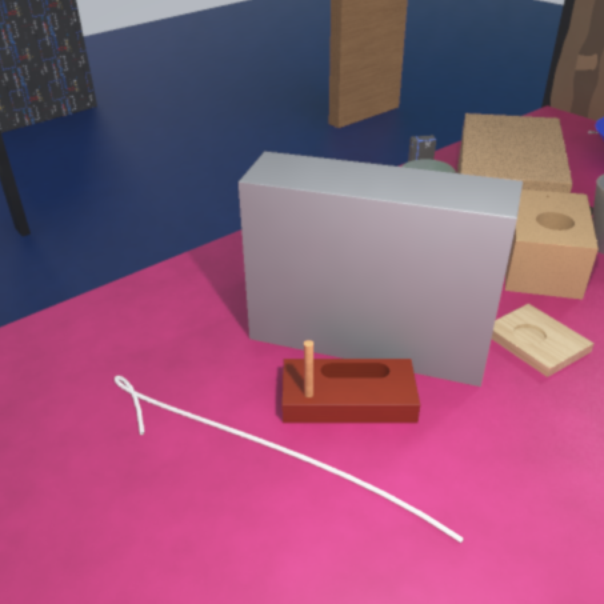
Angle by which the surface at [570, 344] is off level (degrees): 0°
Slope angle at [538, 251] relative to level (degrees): 90°
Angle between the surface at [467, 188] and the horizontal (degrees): 0°
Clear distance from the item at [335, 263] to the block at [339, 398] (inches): 0.2 inches
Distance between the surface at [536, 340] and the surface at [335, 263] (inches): 9.6 inches
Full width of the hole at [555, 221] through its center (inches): 1.7 inches
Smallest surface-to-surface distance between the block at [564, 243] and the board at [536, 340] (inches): 1.5 inches
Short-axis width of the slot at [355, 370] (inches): 0.9 inches
